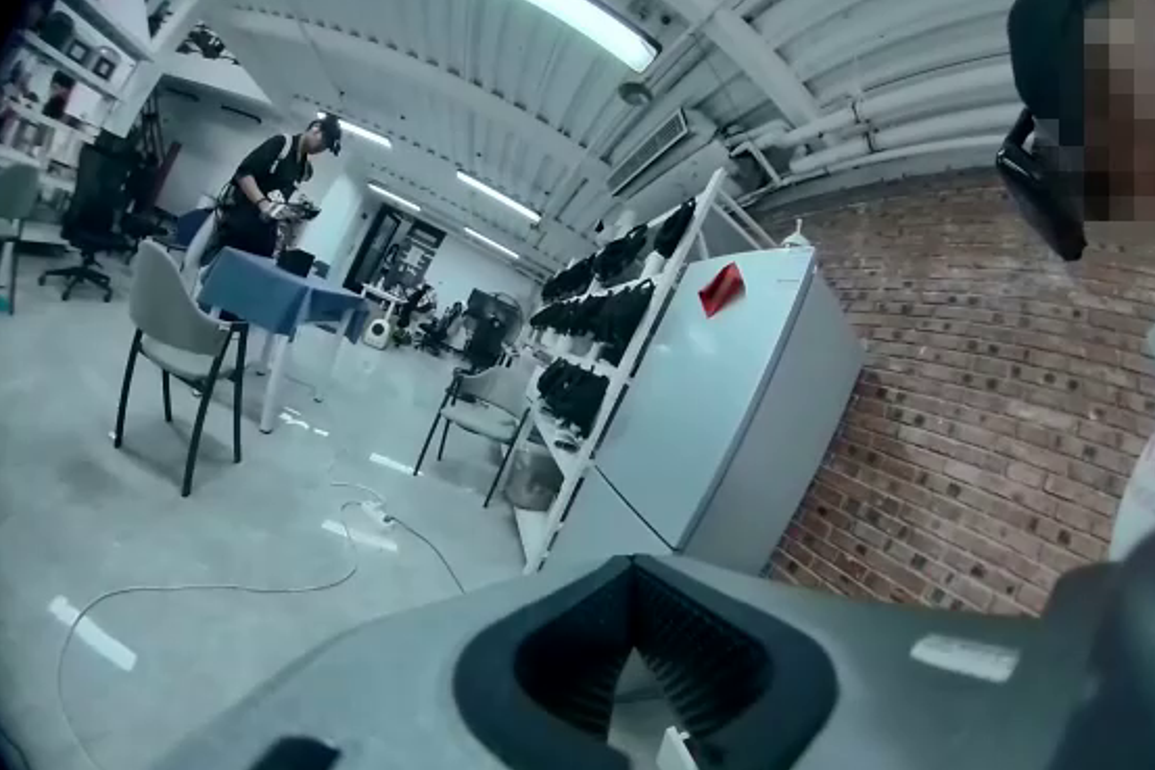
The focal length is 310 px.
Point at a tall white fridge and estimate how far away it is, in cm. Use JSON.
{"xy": [713, 445], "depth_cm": 75.0}
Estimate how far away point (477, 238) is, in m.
4.241
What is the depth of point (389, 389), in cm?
263.0
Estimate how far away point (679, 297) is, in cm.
109.4
